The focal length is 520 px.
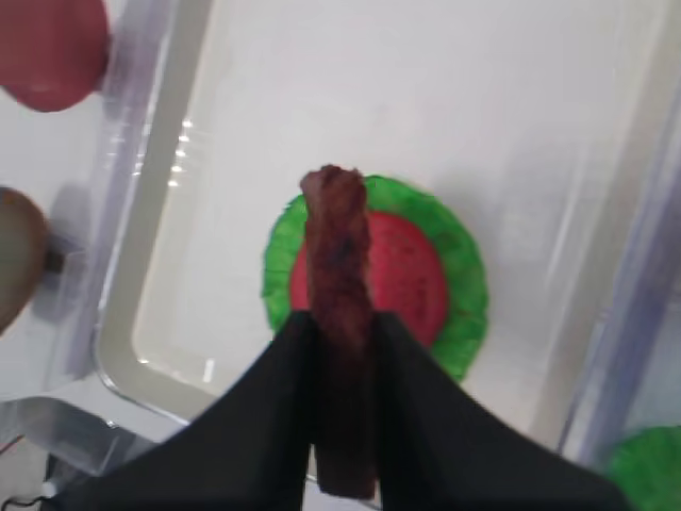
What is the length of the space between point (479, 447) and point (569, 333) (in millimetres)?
233

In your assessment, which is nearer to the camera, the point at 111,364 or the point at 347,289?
the point at 347,289

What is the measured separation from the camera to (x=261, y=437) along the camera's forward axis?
0.226 ft

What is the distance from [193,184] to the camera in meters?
0.31

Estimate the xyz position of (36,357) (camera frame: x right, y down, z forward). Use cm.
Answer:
(-19.9, 7.7, 33.9)

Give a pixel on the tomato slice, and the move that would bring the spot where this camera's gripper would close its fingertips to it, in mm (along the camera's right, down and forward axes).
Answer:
[414,283], offset (36, -3, 134)

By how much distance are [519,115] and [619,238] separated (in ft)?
0.27

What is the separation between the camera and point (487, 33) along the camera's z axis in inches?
10.70

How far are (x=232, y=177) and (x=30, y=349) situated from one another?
0.589ft

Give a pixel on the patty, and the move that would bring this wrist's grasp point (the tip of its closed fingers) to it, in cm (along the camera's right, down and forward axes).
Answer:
(338,244), offset (-0.1, -2.4, -1.0)

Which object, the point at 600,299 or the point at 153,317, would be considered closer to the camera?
the point at 600,299

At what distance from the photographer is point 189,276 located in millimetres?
316

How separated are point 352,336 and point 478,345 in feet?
0.55

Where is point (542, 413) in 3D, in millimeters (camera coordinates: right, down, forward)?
(106, 93, 279)

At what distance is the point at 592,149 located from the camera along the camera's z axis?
10.48 inches

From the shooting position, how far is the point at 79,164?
32.0 centimetres

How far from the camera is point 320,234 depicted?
4.52 inches

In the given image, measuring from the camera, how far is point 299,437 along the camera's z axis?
0.09 m

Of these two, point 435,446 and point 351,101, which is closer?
point 435,446
